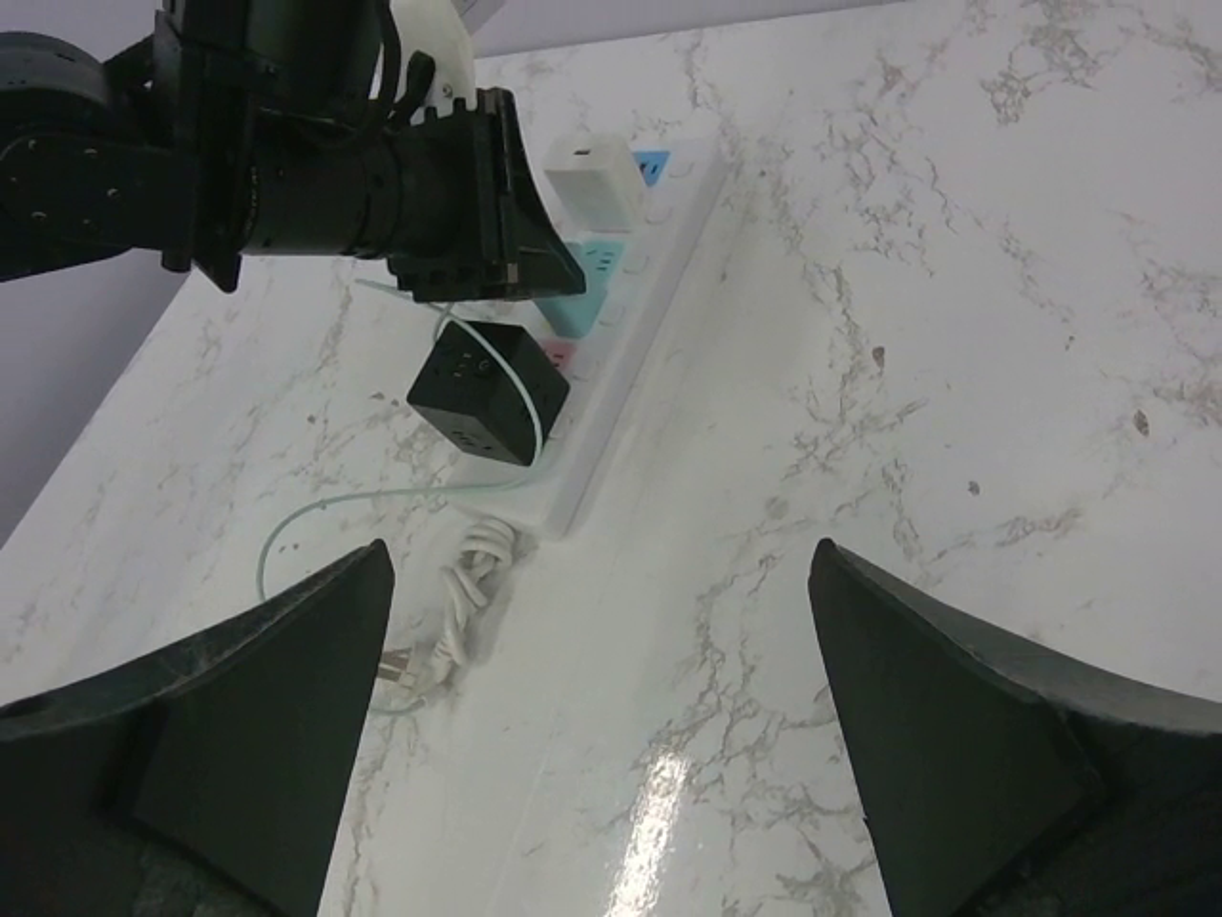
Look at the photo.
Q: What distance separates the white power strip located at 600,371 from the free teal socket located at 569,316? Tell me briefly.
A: 4.0cm or so.
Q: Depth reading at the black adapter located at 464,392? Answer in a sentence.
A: It's about 40.2cm away.
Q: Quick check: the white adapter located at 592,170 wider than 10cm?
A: No
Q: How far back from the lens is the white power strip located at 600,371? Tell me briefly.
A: 45.6cm or so.
